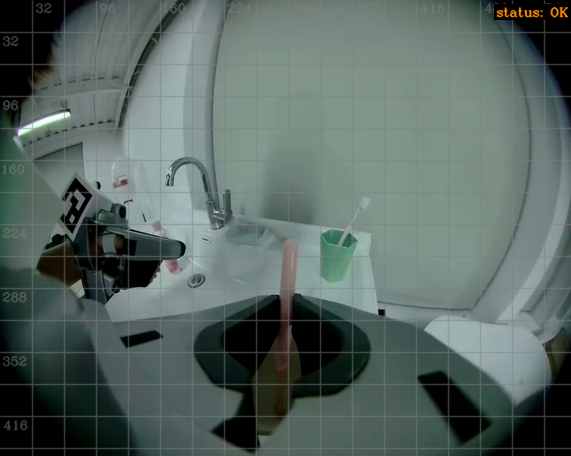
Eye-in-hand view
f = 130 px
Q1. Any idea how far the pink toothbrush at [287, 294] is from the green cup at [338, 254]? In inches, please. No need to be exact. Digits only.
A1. 6

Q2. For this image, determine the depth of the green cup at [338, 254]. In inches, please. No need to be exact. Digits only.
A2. 9

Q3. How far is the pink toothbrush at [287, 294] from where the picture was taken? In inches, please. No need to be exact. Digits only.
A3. 4

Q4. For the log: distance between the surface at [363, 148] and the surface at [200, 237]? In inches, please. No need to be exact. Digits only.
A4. 25

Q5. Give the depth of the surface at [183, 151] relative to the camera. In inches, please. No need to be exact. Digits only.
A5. 19

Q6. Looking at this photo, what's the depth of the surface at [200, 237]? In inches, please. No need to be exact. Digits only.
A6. 18

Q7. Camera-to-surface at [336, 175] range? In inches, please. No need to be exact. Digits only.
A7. 17

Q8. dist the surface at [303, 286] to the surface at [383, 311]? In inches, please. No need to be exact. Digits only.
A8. 18

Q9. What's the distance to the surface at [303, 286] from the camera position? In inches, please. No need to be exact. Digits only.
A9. 10

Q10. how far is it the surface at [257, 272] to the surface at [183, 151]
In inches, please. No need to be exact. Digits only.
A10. 25

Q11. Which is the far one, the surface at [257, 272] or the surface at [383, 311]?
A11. surface at [383, 311]

